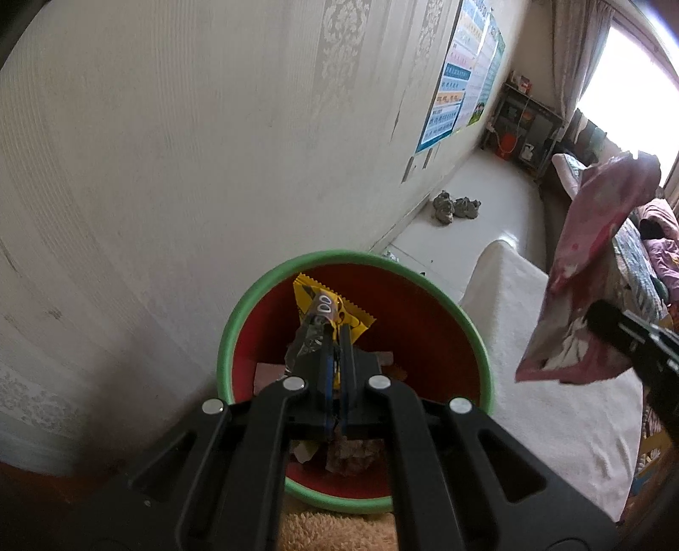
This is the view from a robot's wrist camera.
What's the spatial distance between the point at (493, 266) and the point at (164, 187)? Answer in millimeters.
~435 mm
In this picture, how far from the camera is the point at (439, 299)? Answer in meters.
Roughly 0.260 m from the viewpoint.
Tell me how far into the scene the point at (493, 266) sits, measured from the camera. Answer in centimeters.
About 35.7 cm from the camera.
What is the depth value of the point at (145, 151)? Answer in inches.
The depth is 5.7 in.
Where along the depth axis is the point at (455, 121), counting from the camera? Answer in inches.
The camera is 33.3 in from the point at (455, 121).
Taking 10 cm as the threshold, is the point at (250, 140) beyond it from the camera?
Yes
